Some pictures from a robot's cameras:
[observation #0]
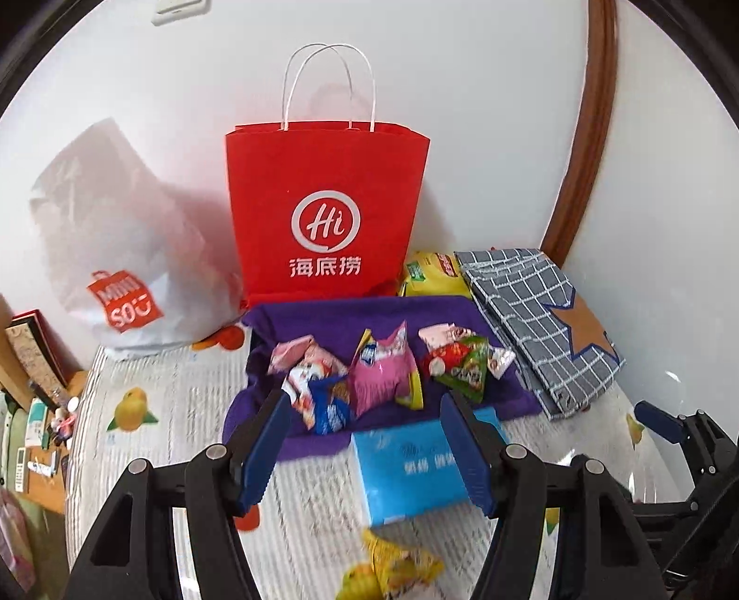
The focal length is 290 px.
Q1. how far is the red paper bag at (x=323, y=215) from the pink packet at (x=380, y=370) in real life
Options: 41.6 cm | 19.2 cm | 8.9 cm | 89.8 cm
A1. 19.2 cm

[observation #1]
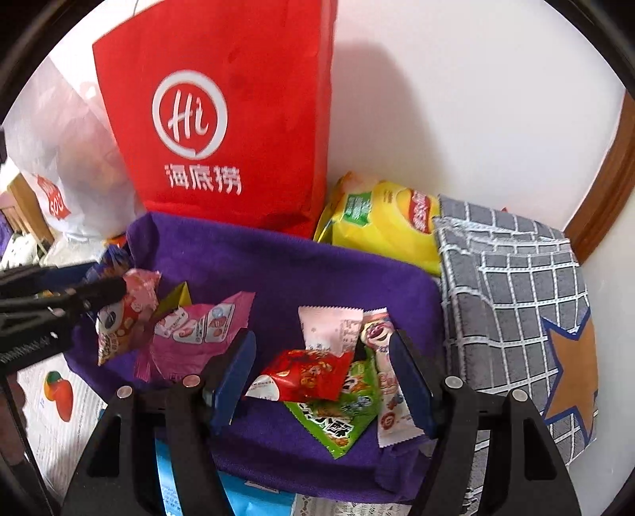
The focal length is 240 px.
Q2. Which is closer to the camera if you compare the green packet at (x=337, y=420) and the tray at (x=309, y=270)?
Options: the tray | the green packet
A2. the green packet

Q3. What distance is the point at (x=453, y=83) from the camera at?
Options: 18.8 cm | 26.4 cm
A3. 18.8 cm

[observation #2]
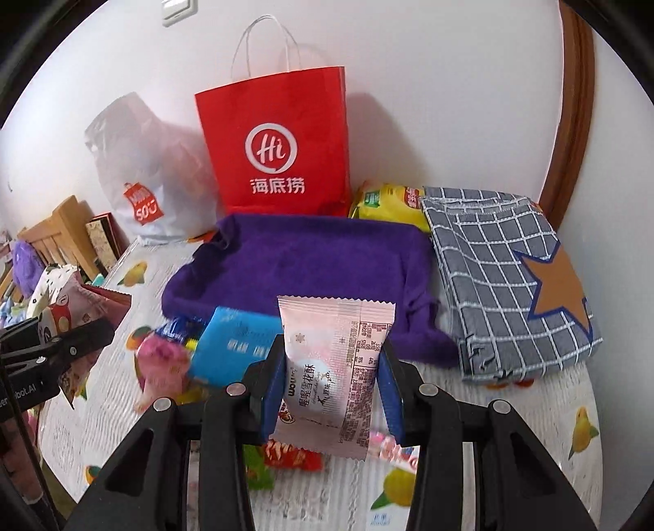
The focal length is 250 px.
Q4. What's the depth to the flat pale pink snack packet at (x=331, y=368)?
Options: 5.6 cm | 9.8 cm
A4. 9.8 cm

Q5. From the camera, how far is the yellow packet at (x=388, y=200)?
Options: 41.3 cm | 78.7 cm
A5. 41.3 cm

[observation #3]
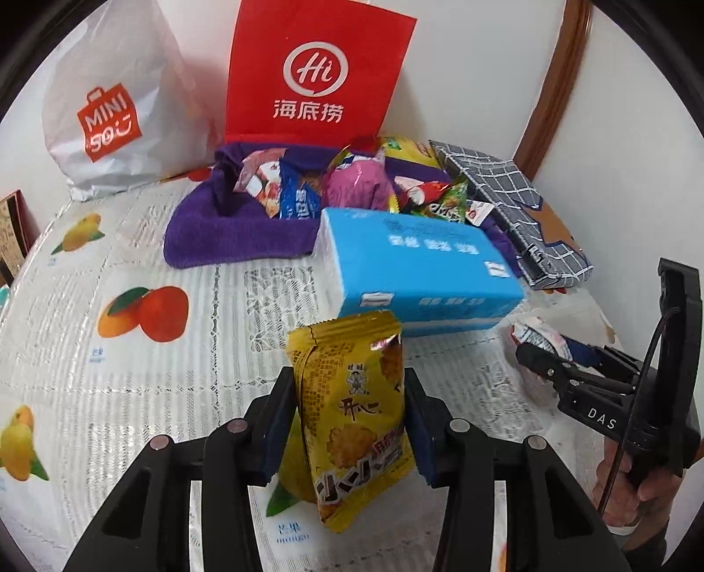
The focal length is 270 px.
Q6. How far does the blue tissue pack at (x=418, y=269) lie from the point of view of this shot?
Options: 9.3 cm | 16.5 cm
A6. 16.5 cm

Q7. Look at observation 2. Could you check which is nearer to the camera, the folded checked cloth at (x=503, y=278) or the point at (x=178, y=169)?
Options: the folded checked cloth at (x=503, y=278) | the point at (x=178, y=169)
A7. the folded checked cloth at (x=503, y=278)

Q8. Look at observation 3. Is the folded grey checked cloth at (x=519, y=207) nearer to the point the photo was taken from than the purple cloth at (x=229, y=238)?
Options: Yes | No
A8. No

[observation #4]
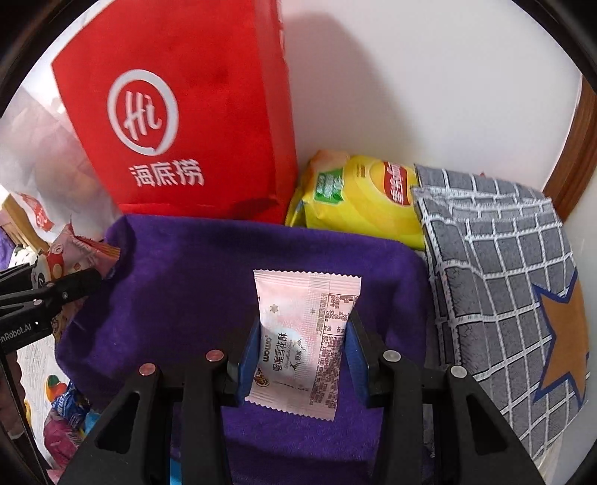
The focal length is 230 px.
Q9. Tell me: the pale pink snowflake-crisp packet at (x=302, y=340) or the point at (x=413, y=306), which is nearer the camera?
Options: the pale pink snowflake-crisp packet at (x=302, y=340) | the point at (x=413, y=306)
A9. the pale pink snowflake-crisp packet at (x=302, y=340)

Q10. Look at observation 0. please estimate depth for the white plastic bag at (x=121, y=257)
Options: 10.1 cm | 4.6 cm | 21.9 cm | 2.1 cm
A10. 21.9 cm

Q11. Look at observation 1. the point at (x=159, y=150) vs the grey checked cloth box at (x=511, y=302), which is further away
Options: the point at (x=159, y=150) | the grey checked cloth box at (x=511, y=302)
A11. the grey checked cloth box at (x=511, y=302)

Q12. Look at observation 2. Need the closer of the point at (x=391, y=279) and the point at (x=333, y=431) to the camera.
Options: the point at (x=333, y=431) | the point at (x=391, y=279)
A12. the point at (x=333, y=431)

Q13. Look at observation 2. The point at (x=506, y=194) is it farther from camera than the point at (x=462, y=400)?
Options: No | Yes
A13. Yes

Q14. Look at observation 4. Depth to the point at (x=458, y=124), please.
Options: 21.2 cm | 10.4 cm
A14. 21.2 cm

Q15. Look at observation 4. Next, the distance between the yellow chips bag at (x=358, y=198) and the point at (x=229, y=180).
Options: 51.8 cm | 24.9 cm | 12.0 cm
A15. 12.0 cm

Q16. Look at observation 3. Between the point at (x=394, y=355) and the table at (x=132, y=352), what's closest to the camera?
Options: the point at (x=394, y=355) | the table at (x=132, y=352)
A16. the point at (x=394, y=355)

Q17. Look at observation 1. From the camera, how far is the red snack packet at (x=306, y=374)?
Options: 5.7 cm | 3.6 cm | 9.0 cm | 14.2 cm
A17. 14.2 cm

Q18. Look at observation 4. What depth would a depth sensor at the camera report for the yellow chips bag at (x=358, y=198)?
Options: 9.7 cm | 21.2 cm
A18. 21.2 cm

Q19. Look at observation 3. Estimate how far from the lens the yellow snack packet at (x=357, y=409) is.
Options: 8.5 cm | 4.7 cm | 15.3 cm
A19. 8.5 cm

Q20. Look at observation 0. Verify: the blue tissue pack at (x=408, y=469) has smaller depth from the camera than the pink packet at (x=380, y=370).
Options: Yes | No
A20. Yes

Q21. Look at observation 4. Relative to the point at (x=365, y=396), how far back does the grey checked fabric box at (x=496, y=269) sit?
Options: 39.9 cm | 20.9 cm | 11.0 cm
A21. 11.0 cm

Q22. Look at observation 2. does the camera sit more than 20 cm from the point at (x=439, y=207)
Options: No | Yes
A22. Yes

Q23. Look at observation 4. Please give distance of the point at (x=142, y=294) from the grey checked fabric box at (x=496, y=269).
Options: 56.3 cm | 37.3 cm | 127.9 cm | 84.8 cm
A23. 37.3 cm

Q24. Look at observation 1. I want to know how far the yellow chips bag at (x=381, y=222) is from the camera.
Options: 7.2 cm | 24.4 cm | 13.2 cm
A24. 24.4 cm

